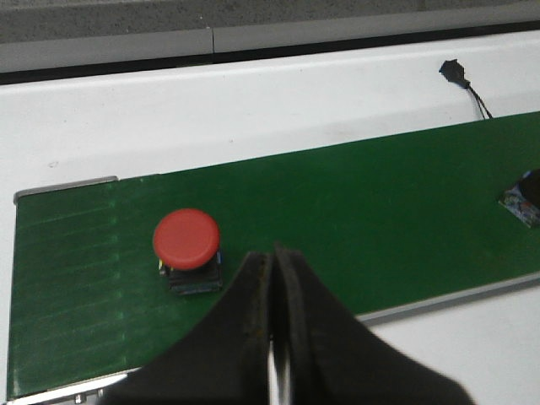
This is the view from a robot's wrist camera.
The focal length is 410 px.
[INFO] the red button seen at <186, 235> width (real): 1.5 in
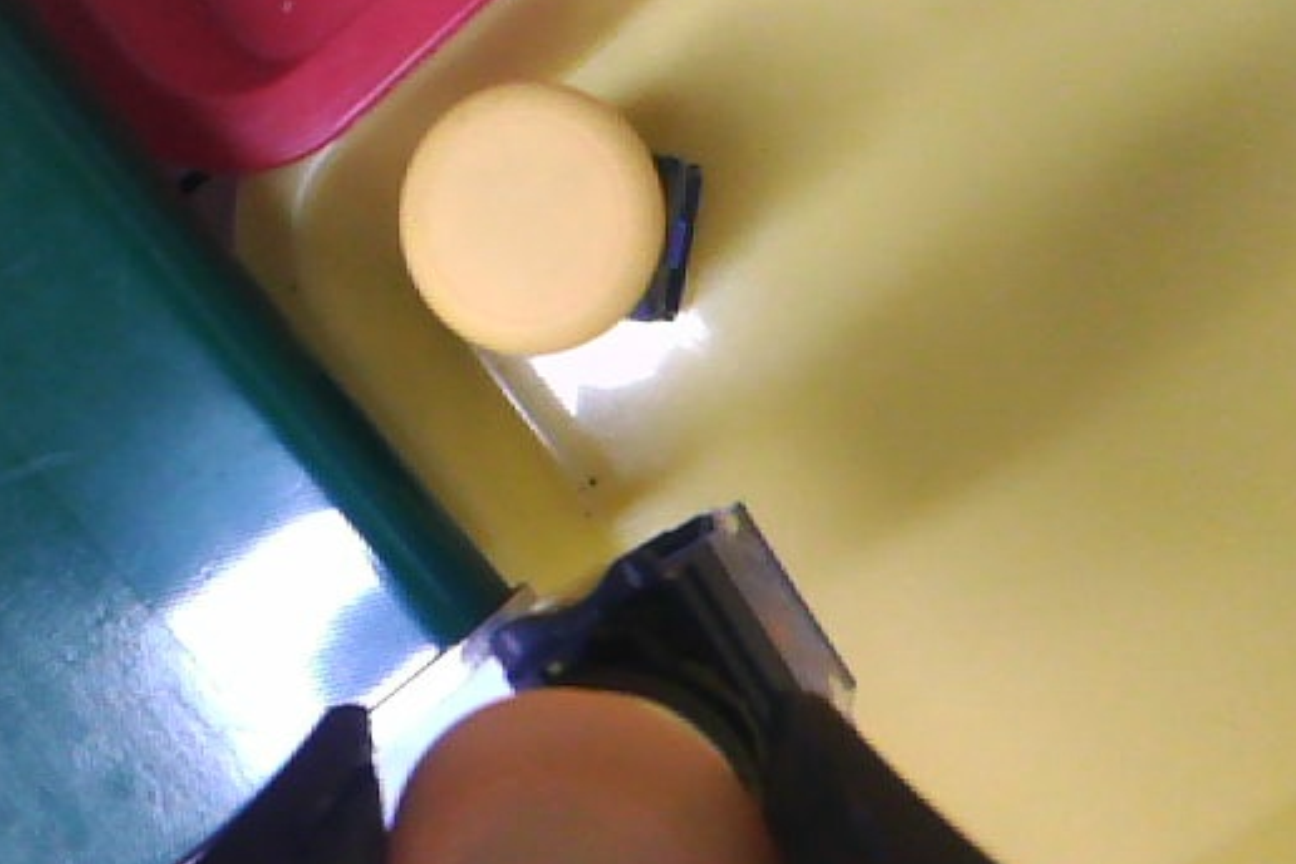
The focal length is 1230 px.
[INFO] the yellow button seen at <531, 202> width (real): 1.5 in
